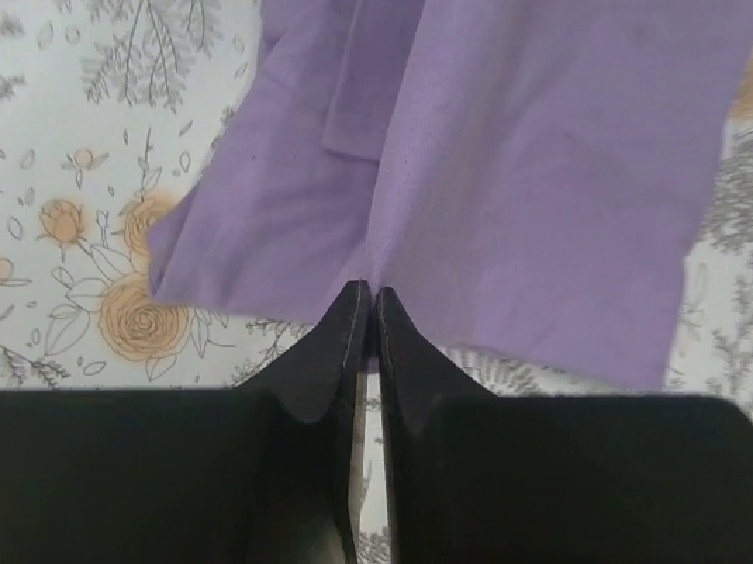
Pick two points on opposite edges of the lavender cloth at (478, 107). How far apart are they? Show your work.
Actual span ~ 23.8 cm
Opposite edges: (260, 68), (718, 151)
Span in the image = sqrt((718 - 260)**2 + (151 - 68)**2) = 465 px
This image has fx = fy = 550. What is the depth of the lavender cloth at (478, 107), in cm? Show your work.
Depth = focal length * actual span / span in the image = 550 * 23.8 / 465 = 28.2 cm
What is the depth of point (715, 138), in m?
0.287
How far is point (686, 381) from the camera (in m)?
0.290
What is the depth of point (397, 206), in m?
0.156
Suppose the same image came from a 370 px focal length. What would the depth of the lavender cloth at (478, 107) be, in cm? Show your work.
Depth = focal length * actual span / span in the image = 370 * 23.8 / 465 = 18.9 cm
